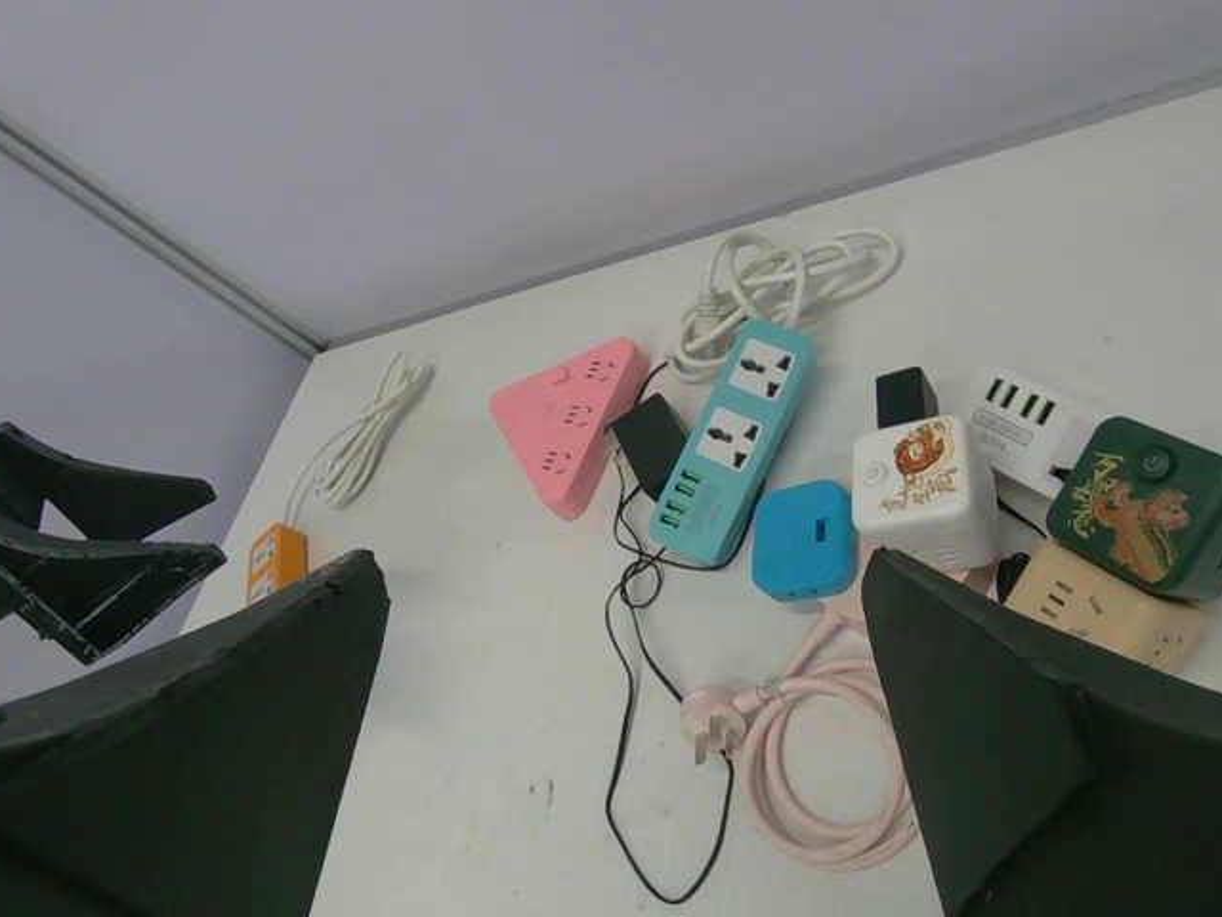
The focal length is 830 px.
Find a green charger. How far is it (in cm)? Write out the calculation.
Pixel: (1165, 507)
Endpoints: (1125, 578), (1198, 446)
Span in pixels = √((1198 − 1125)² + (578 − 446)²) = 151 px
Real span ≈ 5.6 cm
Distance from the camera = focal length × real span / span in pixels = 830 × 5.6 / 151 = 30.8 cm
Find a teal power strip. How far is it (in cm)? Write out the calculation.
Pixel: (703, 507)
Endpoints: (682, 554), (790, 331)
Span in pixels = √((790 − 682)² + (554 − 331)²) = 248 px
Real span ≈ 15.7 cm
Distance from the camera = focal length × real span / span in pixels = 830 × 15.7 / 248 = 52.5 cm
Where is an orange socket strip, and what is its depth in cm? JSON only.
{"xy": [277, 562], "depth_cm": 80.5}
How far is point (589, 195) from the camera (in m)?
0.740
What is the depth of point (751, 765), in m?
0.438
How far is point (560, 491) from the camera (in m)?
0.615
